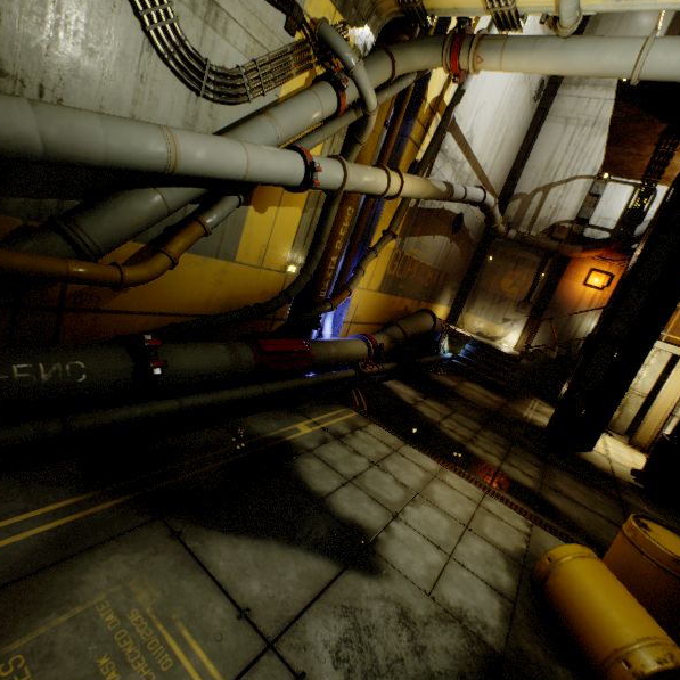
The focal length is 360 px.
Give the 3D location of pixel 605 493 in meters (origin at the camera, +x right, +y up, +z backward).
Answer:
(5.59, -3.23, -7.49)

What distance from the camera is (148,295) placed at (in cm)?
565

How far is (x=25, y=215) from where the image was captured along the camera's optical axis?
416cm

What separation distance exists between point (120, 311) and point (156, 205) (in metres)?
1.82

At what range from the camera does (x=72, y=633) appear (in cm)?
238

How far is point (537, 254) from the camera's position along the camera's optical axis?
16.2 meters

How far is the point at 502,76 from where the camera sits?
1205 cm

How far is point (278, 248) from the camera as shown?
7.35 meters

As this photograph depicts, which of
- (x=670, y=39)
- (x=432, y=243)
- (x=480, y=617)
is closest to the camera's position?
(x=480, y=617)

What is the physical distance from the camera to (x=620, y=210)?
14.5 metres

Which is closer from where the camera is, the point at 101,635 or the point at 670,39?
the point at 101,635

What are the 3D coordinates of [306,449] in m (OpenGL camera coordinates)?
(-0.47, -1.60, -5.32)

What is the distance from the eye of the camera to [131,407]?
4347mm

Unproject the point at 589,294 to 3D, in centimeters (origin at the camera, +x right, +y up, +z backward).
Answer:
(1052, 191, -1511)

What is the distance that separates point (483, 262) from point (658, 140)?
8.30 metres

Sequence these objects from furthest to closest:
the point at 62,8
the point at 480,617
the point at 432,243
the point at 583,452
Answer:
the point at 432,243 > the point at 583,452 > the point at 62,8 > the point at 480,617

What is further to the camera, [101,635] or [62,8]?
[62,8]

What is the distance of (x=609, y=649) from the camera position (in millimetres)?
2960

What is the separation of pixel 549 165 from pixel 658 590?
17.1m

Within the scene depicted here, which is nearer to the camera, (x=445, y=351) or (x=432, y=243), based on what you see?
(x=432, y=243)

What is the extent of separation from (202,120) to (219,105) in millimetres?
355

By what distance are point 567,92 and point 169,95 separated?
17.7m

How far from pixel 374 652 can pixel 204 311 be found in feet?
17.9
